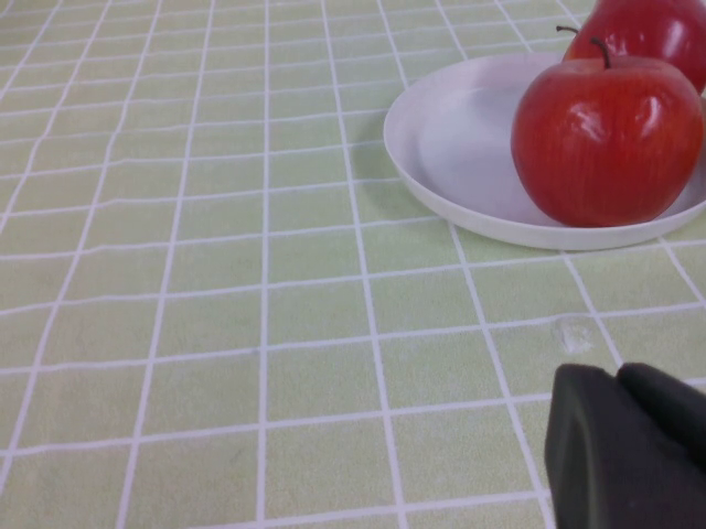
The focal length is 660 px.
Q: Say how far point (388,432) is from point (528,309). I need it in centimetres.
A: About 8.9 centimetres.
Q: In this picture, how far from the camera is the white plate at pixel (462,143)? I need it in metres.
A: Depth: 0.396 metres.
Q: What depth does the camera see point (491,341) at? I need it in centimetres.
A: Roughly 28.3 centimetres from the viewpoint.
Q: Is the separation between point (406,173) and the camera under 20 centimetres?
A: no
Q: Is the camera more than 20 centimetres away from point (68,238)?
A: yes
